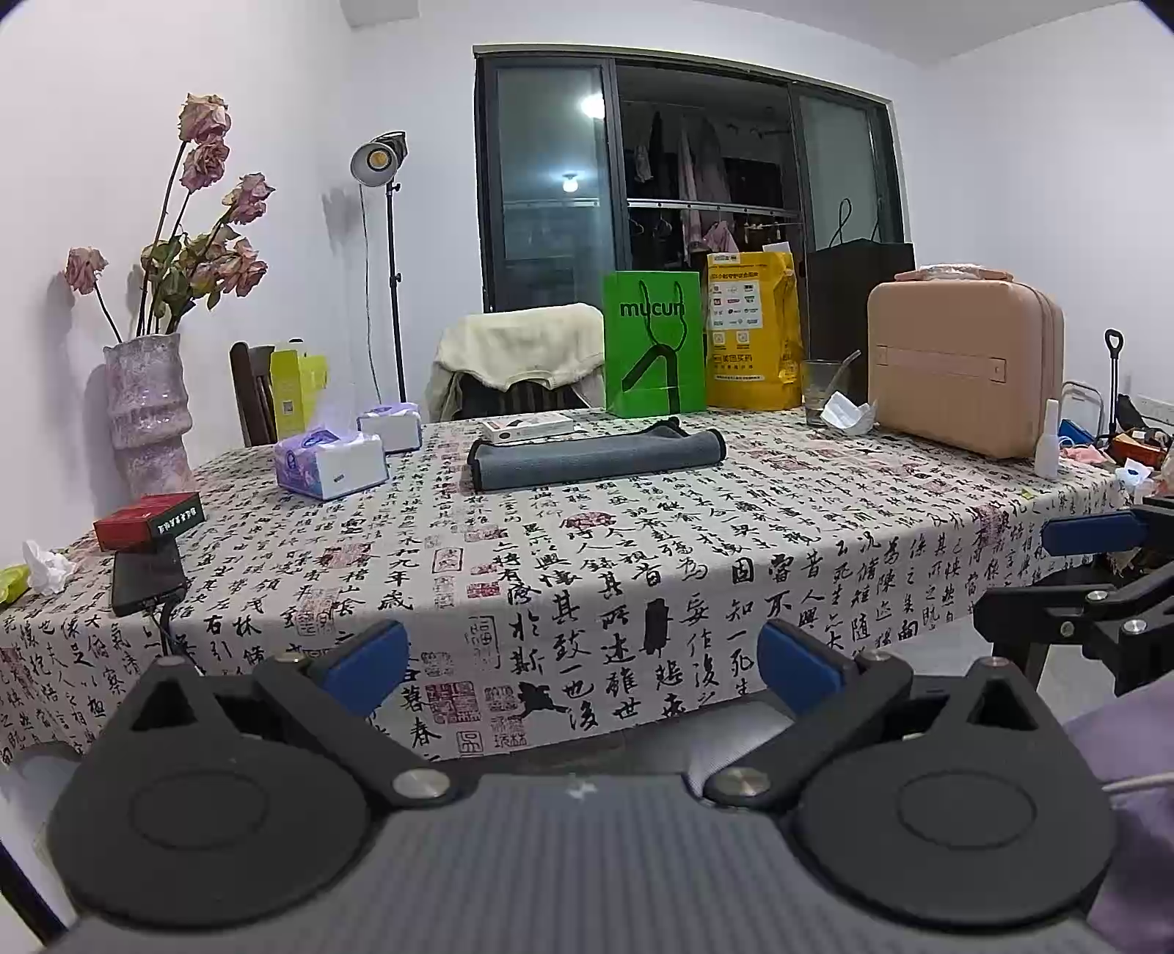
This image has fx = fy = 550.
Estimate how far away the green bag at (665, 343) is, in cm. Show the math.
Real span: about 18.4 cm
Edges: (604, 345), (703, 342)
Span in pixels = sqrt((703 - 604)^2 + (345 - 342)^2) = 99 px
Distance = focal length * real span / span in pixels = 550 * 18.4 / 99 = 102.2 cm
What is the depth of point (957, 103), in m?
2.187
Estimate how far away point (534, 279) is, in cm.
239.2
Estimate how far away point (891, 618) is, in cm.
42.2
